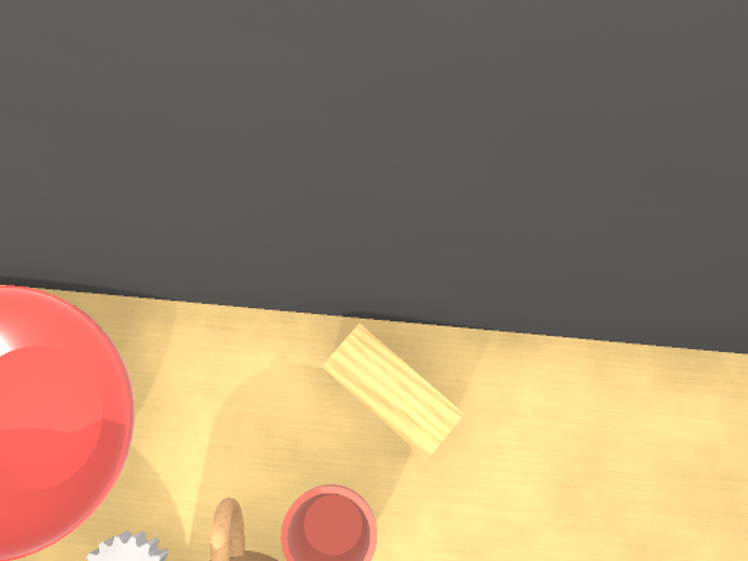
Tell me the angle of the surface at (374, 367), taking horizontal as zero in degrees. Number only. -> 0
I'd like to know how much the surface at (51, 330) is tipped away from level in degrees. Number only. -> 38
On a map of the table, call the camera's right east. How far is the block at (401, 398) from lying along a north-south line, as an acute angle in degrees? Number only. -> 46
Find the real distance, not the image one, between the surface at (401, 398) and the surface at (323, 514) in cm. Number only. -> 9.7
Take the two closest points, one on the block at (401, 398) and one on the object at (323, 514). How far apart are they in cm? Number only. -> 4.2
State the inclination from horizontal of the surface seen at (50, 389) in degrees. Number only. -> 0
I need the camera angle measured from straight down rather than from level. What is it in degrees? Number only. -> 9
